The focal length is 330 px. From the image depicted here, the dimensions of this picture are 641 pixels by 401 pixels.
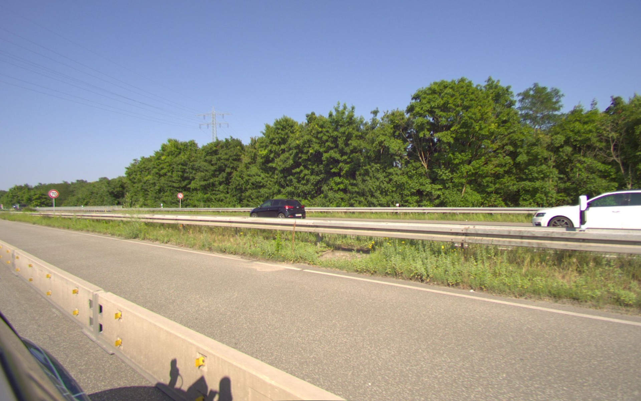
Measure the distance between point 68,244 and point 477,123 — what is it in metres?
23.0

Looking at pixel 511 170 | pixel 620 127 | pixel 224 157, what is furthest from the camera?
pixel 224 157

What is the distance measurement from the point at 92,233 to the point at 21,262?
1371cm

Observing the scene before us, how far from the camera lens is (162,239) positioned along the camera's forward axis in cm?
1319

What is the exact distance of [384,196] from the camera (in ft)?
90.7

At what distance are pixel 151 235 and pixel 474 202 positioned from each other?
2072 cm

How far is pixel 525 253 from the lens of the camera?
6506 millimetres

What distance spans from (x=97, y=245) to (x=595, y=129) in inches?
1124

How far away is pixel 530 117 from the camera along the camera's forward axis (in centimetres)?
2547

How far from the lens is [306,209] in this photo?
60.2 ft

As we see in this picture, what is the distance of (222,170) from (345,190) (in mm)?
18136

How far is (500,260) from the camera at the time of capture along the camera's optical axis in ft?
22.4

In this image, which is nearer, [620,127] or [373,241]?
[373,241]

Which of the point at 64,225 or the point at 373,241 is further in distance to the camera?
the point at 64,225

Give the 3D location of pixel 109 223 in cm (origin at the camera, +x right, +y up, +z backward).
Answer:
(-1152, -132, -1865)

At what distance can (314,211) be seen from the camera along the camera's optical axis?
1877 centimetres

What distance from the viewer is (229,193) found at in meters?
41.9

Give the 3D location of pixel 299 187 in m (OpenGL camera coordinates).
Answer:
(-1.62, 1.16, -33.67)

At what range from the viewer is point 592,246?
17.6ft

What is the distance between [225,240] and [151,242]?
4187 mm

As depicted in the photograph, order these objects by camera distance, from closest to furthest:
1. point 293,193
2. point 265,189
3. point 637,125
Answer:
1. point 637,125
2. point 293,193
3. point 265,189

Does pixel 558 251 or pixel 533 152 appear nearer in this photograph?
pixel 558 251

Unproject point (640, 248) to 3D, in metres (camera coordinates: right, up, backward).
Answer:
(4.85, -0.71, -4.98)
